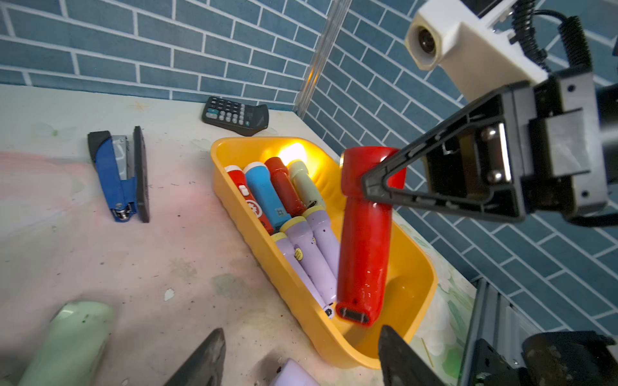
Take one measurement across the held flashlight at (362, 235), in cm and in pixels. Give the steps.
Real size ≈ 3.4 cm
Edges: (341, 234), (390, 238)
Size in pixels = sqrt((390 - 341)^2 + (238 - 234)^2) = 49 px
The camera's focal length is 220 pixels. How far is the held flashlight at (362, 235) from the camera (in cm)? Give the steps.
Depth = focal length * real size / size in pixels = 220 * 3.4 / 49 = 15.3 cm
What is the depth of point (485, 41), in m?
0.120
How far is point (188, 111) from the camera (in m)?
0.470
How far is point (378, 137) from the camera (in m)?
0.619
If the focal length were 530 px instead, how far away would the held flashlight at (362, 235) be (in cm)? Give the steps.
Depth = focal length * real size / size in pixels = 530 * 3.4 / 49 = 36.8 cm
